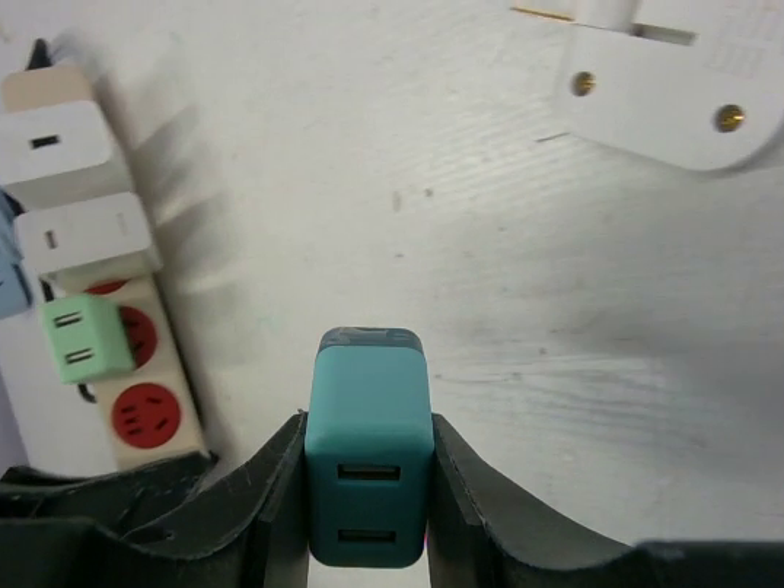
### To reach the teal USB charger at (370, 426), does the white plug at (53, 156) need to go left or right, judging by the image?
Right

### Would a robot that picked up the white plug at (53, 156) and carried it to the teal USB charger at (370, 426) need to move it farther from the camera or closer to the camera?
Closer

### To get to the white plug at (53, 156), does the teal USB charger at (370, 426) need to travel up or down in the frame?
Up

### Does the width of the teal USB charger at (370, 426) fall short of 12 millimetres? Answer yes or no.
No

